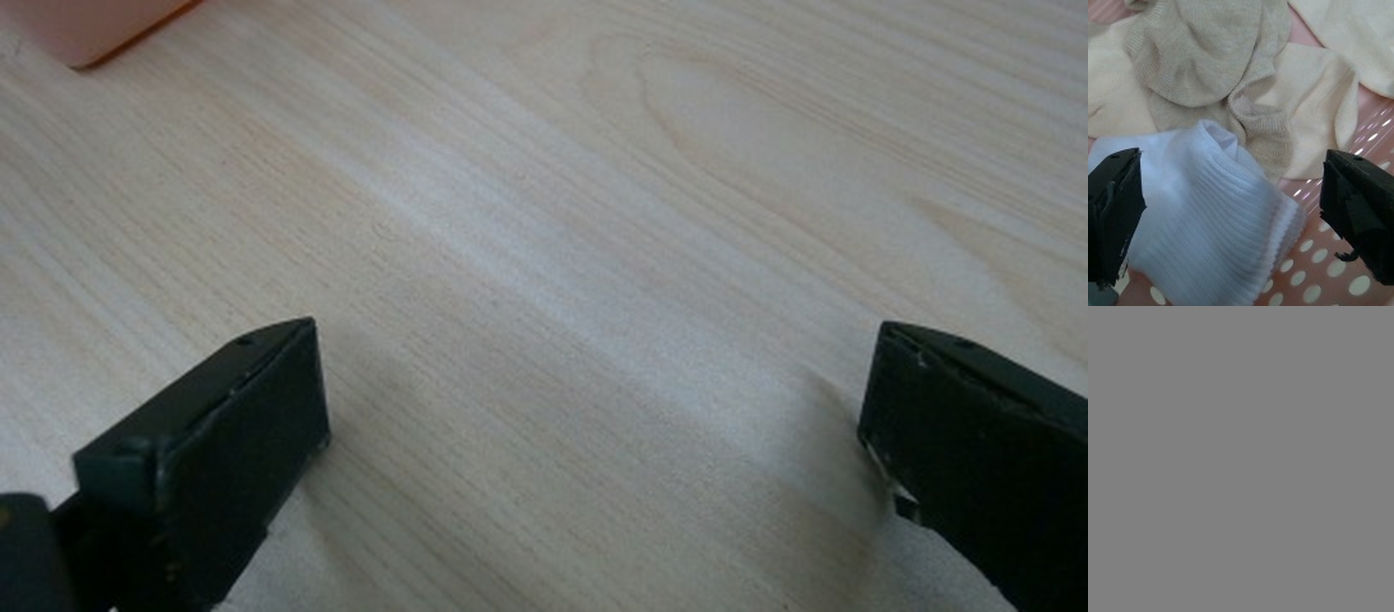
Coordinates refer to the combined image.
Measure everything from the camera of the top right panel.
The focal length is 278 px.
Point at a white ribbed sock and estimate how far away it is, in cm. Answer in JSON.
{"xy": [1218, 216], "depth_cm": 11.8}
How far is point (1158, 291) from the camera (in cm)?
11.4
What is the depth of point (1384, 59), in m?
0.169
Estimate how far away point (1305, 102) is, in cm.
16.9
